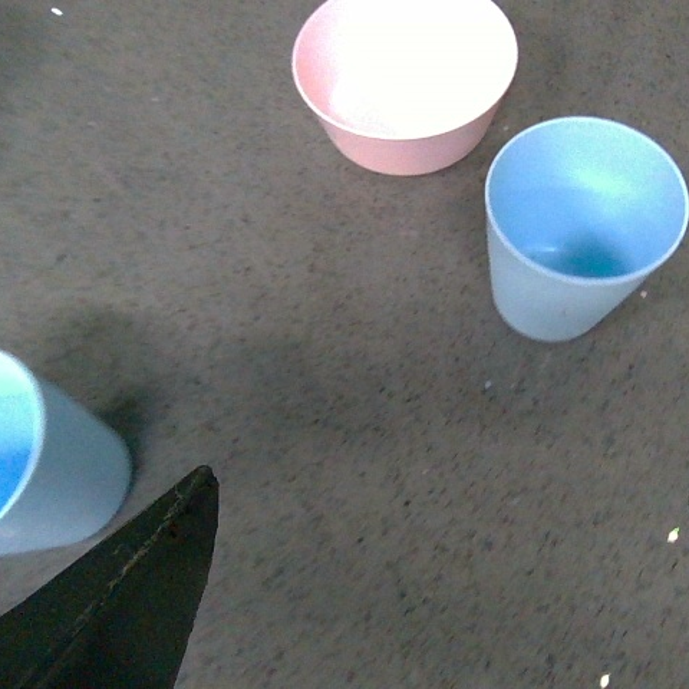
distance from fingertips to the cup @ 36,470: 6.5 inches
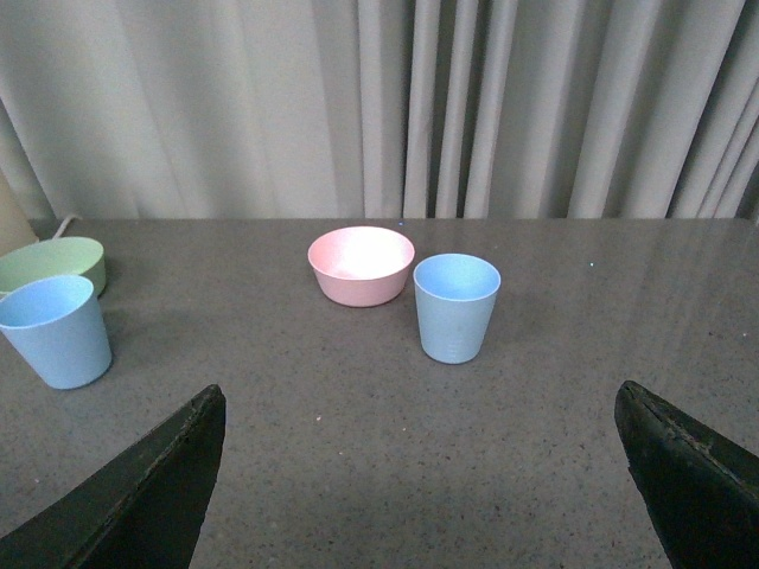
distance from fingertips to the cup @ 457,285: 14.4 inches
